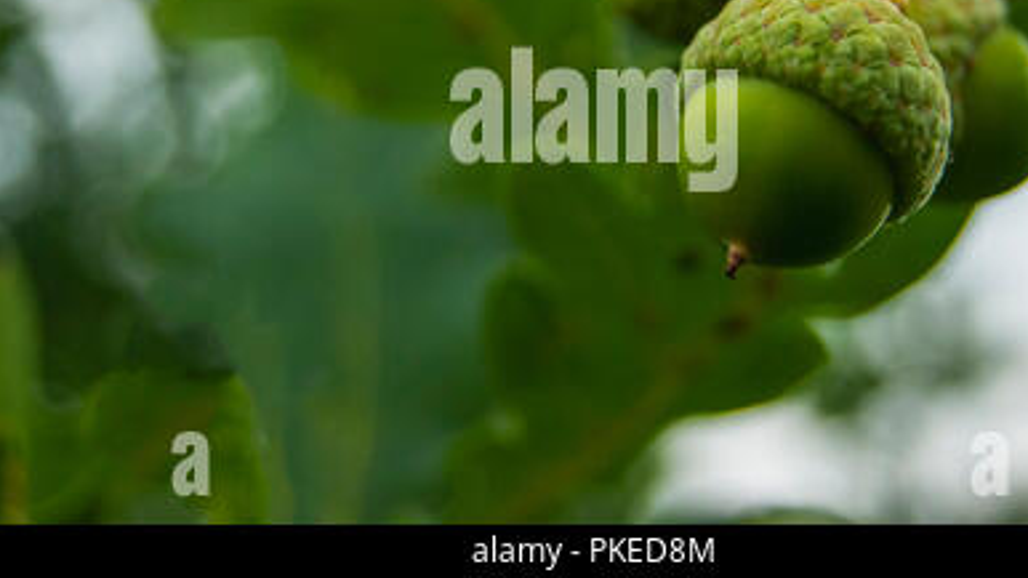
The small acorn located at [818, 121] sits 0.156 m from the camera.
The estimated depth of the acorn cap located at [842, 70] from the camera is 0.156 m.
Weighing the point at [145, 451] against the point at [478, 11] for camera distance, the nearer is the point at [145, 451].
Between the acorn cap located at [842, 70] and the point at [563, 227], the distance is 0.058 m.
The direct distance between the small acorn located at [818, 121] and the point at [478, 11] works out to 0.080 m.
Seen from the camera, the point at [917, 259] lies at a depth of 0.193 m.
Seen from the camera, the point at [563, 227] lies at a depth of 0.209 m.
